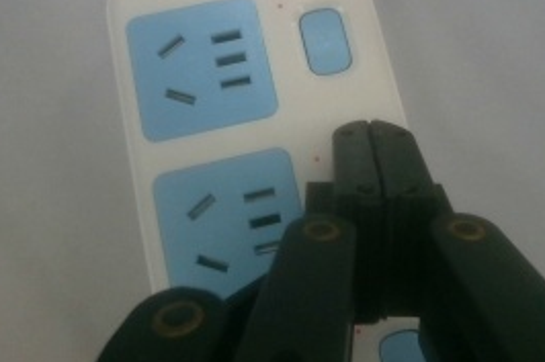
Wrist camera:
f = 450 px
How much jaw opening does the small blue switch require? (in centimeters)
1.0cm
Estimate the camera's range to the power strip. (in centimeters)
11.6cm
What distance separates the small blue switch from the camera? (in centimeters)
11.8cm
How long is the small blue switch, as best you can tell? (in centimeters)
1.7cm
